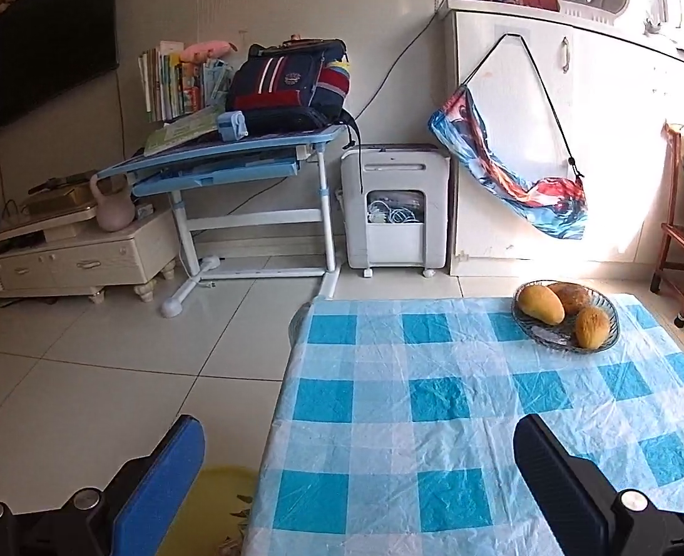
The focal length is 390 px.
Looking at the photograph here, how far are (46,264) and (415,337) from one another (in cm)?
173.5

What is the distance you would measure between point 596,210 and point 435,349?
3.859 feet

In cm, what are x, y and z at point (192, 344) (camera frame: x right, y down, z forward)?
(-48.6, 20.8, 117.4)

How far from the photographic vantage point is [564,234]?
1.188 metres

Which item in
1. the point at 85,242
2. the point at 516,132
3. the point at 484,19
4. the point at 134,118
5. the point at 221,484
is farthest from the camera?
the point at 134,118

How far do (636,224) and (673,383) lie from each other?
3.937ft

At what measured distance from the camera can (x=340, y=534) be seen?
0.774 feet

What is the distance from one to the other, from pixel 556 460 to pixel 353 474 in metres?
0.242

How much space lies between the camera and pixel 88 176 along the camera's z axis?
4.246ft

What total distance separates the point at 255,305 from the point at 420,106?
0.954 meters

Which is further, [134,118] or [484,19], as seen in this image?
[134,118]

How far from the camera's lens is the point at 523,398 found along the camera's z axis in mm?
340

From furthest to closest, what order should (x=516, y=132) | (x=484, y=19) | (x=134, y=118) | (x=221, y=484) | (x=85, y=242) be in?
(x=134, y=118) → (x=85, y=242) → (x=516, y=132) → (x=484, y=19) → (x=221, y=484)

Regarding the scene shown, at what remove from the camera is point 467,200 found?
1.250 meters

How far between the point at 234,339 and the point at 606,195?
1.393 meters

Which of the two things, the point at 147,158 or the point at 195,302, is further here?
the point at 195,302

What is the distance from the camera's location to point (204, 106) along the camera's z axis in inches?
50.42

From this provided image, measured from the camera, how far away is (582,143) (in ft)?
3.525

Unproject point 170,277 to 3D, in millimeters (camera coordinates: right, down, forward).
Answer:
(-748, -14, 1572)

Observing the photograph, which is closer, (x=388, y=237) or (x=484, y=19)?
(x=484, y=19)

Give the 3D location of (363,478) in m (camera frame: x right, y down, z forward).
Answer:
(0.017, 0.161, 0.281)

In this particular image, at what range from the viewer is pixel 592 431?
286 millimetres

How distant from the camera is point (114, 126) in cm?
146.3
